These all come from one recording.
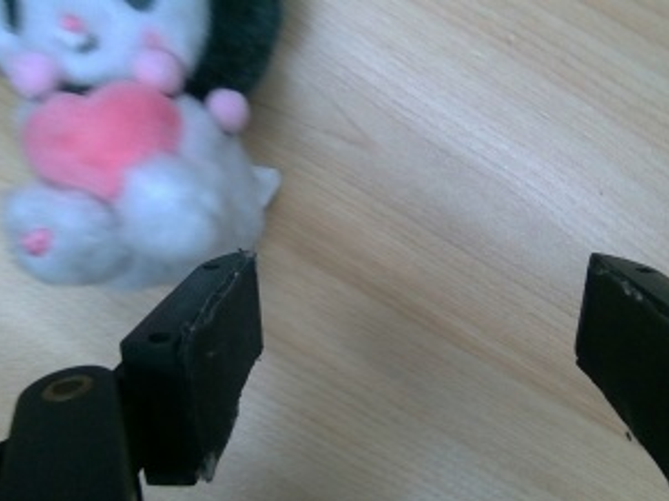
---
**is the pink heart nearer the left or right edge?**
left

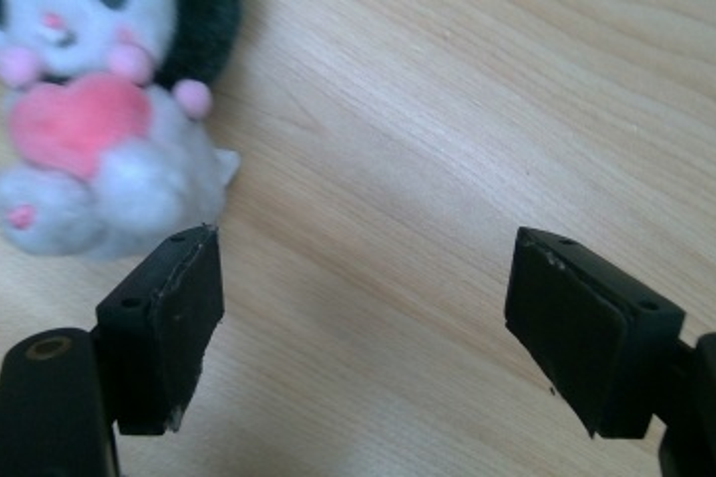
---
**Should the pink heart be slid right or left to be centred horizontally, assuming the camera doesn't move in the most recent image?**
right

